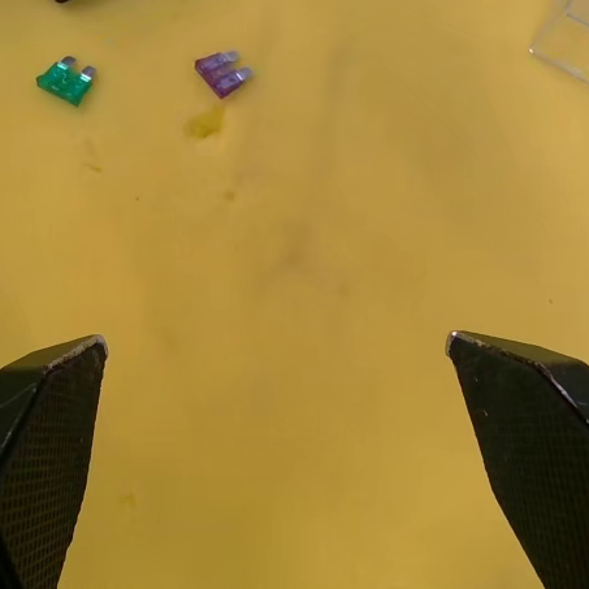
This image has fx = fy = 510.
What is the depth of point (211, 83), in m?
0.208
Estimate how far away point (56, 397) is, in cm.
7.6
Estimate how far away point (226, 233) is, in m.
0.194
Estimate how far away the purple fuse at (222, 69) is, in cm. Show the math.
Physical size: about 1.8 cm
Edges: (211, 55), (238, 88)
Size in pixels = sqrt((238 - 211)^2 + (88 - 55)^2) = 43 px
Distance = focal length * physical size / size in pixels = 510 * 1.8 / 43 = 21.3 cm
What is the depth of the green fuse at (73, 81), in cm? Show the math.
Physical size: about 1.7 cm
Edges: (49, 68), (88, 89)
Size in pixels = sqrt((88 - 49)^2 + (89 - 68)^2) = 44 px
Distance = focal length * physical size / size in pixels = 510 * 1.7 / 44 = 19.7 cm
